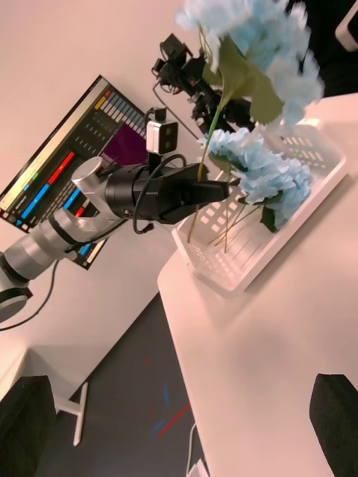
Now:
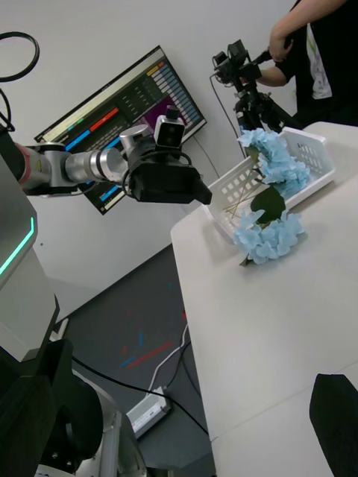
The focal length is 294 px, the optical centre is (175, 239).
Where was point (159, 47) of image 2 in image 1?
[100, 76]
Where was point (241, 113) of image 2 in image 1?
[201, 119]
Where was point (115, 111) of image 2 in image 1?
[71, 155]
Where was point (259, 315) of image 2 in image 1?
[305, 431]
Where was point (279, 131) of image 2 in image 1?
[251, 127]
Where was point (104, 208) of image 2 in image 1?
[87, 262]
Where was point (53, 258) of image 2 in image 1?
[53, 324]
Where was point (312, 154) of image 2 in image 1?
[305, 145]
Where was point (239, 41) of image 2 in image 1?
[172, 35]
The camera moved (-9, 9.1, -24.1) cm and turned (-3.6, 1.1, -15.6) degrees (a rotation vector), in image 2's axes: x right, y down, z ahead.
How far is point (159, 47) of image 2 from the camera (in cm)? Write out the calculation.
Match in image 1: (100, 76)
Lens distortion: small
Without the rotation = (100, 76) rotated by (3.6, -1.1, 15.6) degrees = (142, 35)
Disparity in x = 142 − 159 = -17 px
Pixels from centre = 142 − 175 = -33 px
Depth = (focal length × move right − pixels from centre × move ahead) / disparity = (294 × (-9) − (-33) × (-24.1)) / (-17) = (-2646 − 795.3) / (-17) = -3441.3 / (-17) = 202.4 cm
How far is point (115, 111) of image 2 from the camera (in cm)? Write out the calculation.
Match in image 1: (71, 155)
Lens distortion: small
Without the rotation = (71, 155) rotated by (3.6, -1.1, 15.6) degrees = (92, 108)
Disparity in x = 92 − 115 = -23 px
Pixels from centre = 92 − 175 = -83 px
Depth = (focal length × move right − pixels from centre × move ahead) / disparity = (294 × (-9) − (-83) × (-24.1)) / (-23) = (-2646 − 2000.3) / (-23) = -4646.3 / (-23) = 202.0 cm
